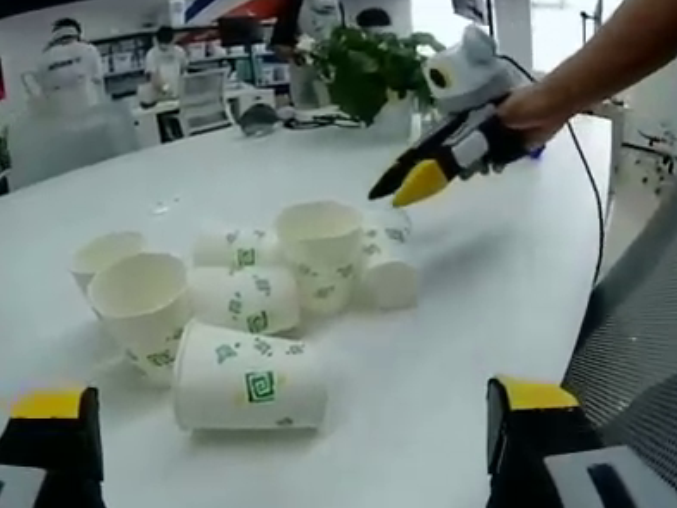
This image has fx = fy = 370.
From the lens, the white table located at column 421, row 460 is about 19.7 centimetres away.
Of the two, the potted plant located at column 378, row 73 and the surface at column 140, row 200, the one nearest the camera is the surface at column 140, row 200.
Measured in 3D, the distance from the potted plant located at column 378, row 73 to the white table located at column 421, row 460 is 77.7 centimetres.
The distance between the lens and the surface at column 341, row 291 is 31.0 centimetres.
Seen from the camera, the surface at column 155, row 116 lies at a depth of 250.4 centimetres.
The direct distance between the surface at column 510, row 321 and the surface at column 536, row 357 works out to 4.8 centimetres.
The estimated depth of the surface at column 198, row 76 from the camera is 262.5 centimetres.
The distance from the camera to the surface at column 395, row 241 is 31.4 centimetres.
